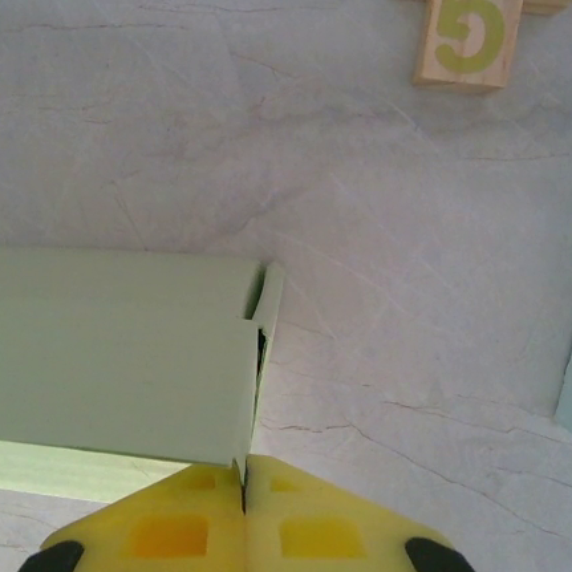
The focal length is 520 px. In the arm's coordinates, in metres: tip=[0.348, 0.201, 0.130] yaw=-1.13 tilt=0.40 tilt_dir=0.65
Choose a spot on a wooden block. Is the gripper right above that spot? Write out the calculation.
Wooden block: at (471, 24)
Where the gripper would land: (266, 357)
Error right in the picture ~ 0.072 m
Error up in the picture ~ 0.117 m
Picture right, in the arm's axes = (cos(yaw), sin(yaw)) = (cos(-1.13), sin(-1.13)) = (0.427, -0.904)
Picture up, in the arm's axes = (-sin(yaw), cos(yaw)) = (0.904, 0.427)
Move = error right * picture right + error up * picture up = 0.072 * (0.427, -0.904) + 0.117 * (0.904, 0.427) = (0.137, -0.015) m
New position = tip + move = (0.348, 0.201) + (0.137, -0.015) = (0.485, 0.186) m
Distance to move = sqrt(0.137**2 + (-0.015)**2) = 0.138 m
Lined up (within 0.02 m)? 0.138 >= 0.02, so no
